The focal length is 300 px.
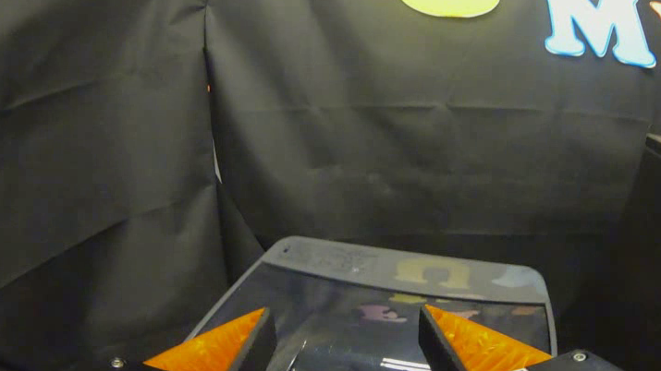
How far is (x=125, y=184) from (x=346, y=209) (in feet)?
1.816

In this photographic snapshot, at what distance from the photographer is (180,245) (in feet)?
2.157

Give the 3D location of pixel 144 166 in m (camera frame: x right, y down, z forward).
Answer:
(-0.415, -0.049, 0.583)

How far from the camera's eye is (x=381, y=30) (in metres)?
0.649

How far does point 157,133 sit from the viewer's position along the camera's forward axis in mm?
595

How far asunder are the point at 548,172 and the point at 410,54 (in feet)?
1.627

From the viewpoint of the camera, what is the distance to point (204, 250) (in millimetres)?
707

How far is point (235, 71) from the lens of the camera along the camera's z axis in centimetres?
67.3

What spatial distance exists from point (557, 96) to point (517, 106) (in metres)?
0.126

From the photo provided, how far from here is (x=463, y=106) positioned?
665mm

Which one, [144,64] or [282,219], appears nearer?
[144,64]

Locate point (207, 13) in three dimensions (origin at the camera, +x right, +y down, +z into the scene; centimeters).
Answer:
(-33.0, -51.2, 61.9)

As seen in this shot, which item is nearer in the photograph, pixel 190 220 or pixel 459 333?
pixel 459 333

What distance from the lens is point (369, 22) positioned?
25.41 inches

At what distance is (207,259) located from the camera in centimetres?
71.0

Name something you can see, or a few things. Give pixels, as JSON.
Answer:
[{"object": "grey top-loading washing machine", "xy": [399, 270]}]

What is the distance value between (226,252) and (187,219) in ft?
0.559

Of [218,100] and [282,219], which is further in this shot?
[282,219]
